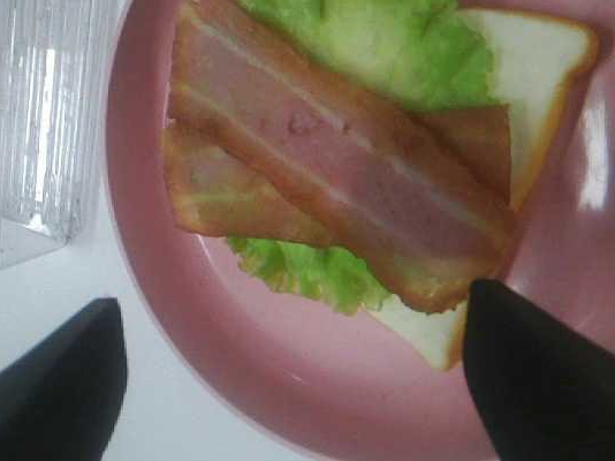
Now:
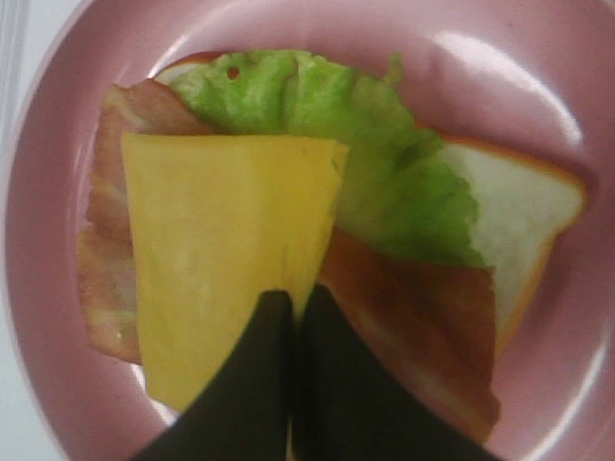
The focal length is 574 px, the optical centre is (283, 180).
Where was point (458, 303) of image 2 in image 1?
[475, 139]
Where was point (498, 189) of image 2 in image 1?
[512, 42]
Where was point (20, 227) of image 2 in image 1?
[117, 136]
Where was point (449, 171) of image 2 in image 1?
[467, 29]
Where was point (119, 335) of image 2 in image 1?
[197, 214]
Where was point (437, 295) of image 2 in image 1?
[456, 134]
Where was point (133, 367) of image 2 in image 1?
[212, 257]
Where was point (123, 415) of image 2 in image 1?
[205, 297]
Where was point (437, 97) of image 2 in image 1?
out of view
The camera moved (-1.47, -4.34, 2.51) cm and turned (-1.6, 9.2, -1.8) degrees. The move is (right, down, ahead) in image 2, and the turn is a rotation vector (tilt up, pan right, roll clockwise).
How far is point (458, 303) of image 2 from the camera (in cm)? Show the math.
Match in image 1: (475, 139)
Lens distortion: small
With the camera's turn undone = (475, 139) rotated by (1.6, -9.2, 1.8) degrees = (379, 129)
Disparity in y = 129 - 303 = -174 px
Pixels from centre = 129 - 180 = -51 px
Depth = (focal length * move down - pixels from centre * move ahead) / disparity = (574 * (-4.34) - (-51) * 2.51) / (-174) = (-2491.16 - (-128.01)) / (-174) = -2363.15 / (-174) = 13.6 cm
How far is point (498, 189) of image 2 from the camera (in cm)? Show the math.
Match in image 1: (512, 42)
Lens distortion: small
With the camera's turn undone = (512, 42) rotated by (1.6, -9.2, 1.8) degrees = (416, 38)
Disparity in y = 38 - 189 = -151 px
Pixels from centre = 38 - 180 = -142 px
Depth = (focal length * move down - pixels from centre * move ahead) / disparity = (574 * (-4.34) - (-142) * 2.51) / (-151) = (-2491.16 - (-356.42)) / (-151) = -2134.74 / (-151) = 14.1 cm
